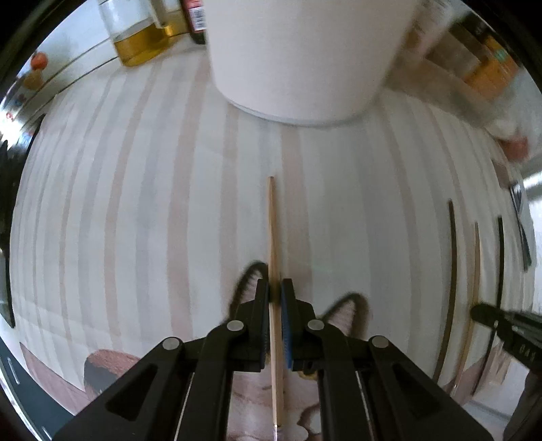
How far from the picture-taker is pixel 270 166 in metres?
0.140

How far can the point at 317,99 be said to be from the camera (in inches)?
4.97

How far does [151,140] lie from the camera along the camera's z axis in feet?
0.466

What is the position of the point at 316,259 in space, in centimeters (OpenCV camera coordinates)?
(2.9, 1.8, 13.0)

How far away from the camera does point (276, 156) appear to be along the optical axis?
14.1 centimetres

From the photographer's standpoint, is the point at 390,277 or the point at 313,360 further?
the point at 390,277

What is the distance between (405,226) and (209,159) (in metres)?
0.156

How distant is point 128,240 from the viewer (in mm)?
128

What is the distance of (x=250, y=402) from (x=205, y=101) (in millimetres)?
244

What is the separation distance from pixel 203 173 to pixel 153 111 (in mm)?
95

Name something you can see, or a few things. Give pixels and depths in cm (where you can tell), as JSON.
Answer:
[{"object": "oil bottle", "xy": [135, 37]}, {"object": "white holder", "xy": [305, 57], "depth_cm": 9.2}, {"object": "light wooden chopstick", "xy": [272, 231]}]

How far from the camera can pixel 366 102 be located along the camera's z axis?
0.466 feet

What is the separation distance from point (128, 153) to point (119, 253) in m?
0.088

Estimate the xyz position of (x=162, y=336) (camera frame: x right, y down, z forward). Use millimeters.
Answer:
(-76, 73, 117)

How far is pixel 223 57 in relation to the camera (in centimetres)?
10.8

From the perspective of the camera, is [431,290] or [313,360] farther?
[431,290]

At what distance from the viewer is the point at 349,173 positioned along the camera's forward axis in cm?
14.1

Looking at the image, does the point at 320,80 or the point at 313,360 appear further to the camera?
the point at 320,80
